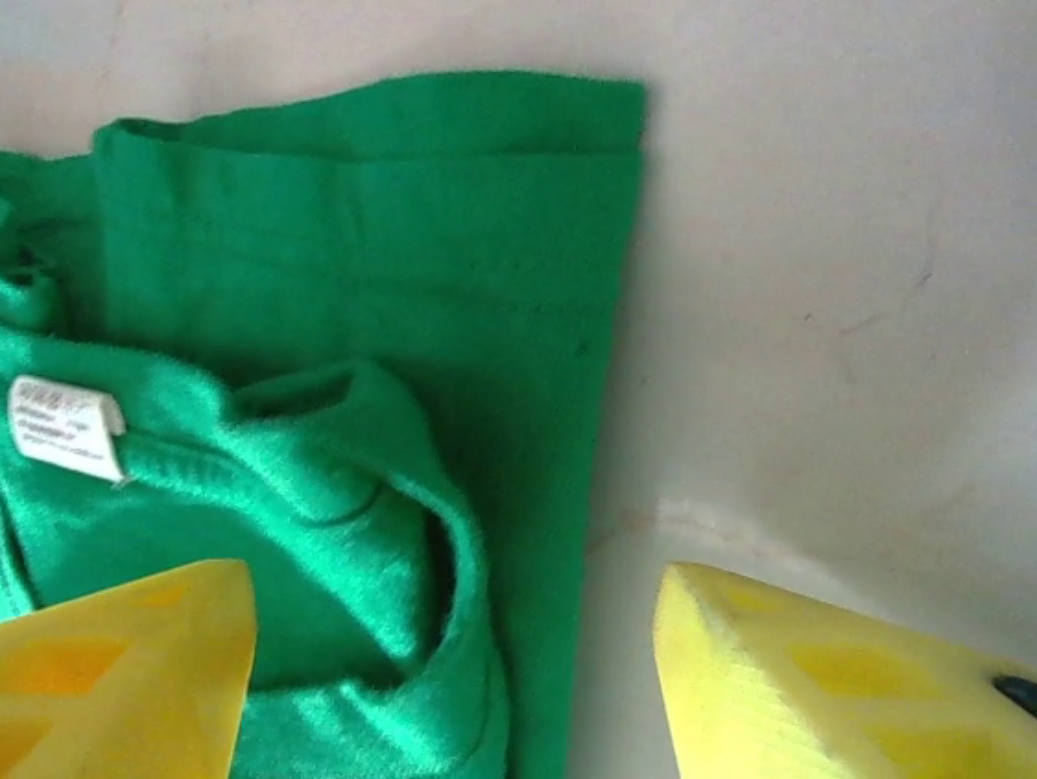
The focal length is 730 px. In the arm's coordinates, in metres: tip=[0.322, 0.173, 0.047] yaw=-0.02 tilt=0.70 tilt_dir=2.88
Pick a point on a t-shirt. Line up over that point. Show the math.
T-shirt: pixel (375, 244)
Where the gripper would land: (554, 517)
Offset right in the picture ≈ -0.034 m
Offset up in the picture ≈ 0.038 m
Picture right, in the arm's axes = (cos(yaw), sin(yaw)) = (cos(-0.02), sin(-0.02)) = (1.000, -0.020)
Picture up, in the arm's axes = (-sin(yaw), cos(yaw)) = (0.020, 1.000)
Move = offset right * picture right + offset up * picture up = -0.034 * (1.000, -0.020) + 0.038 * (0.020, 1.000) = (-0.033, 0.039) m
New position = tip + move = (0.322, 0.173) + (-0.033, 0.039) = (0.289, 0.212) m
Length of the move = sqrt((-0.033)^2 + 0.039^2) = 0.051 m
Lined up before the move (within 0.02 m)? 0.051 >= 0.02, so no
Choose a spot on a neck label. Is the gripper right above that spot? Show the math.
Neck label: pixel (65, 425)
Where the gripper would land: (554, 517)
Offset right in the picture ≈ -0.095 m
Offset up in the picture ≈ -0.002 m
Picture right, in the arm's axes = (cos(yaw), sin(yaw)) = (cos(-0.02), sin(-0.02)) = (1.000, -0.020)
Picture up, in the arm's axes = (-sin(yaw), cos(yaw)) = (0.020, 1.000)
Move = offset right * picture right + offset up * picture up = -0.095 * (1.000, -0.020) + (-0.002) * (0.020, 1.000) = (-0.095, 0.000) m
New position = tip + move = (0.322, 0.173) + (-0.095, 0.000) = (0.227, 0.173) m
Length of the move = sqrt((-0.095)^2 + 0.000^2) = 0.095 m
Lined up (within 0.02 m)? 0.095 >= 0.02, so no
